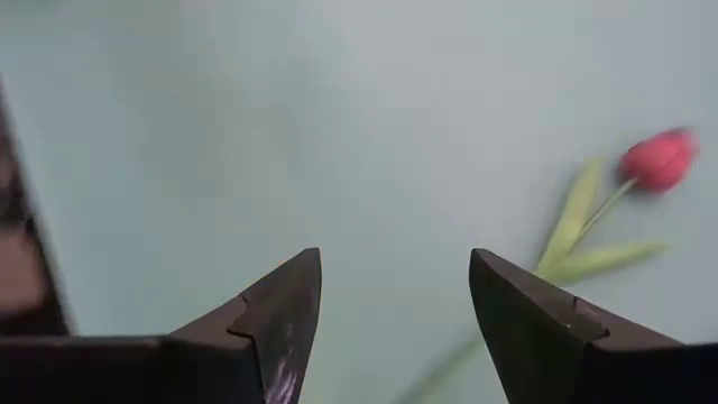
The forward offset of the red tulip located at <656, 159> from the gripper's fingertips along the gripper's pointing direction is 14 centimeters.
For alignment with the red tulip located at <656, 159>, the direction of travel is right.
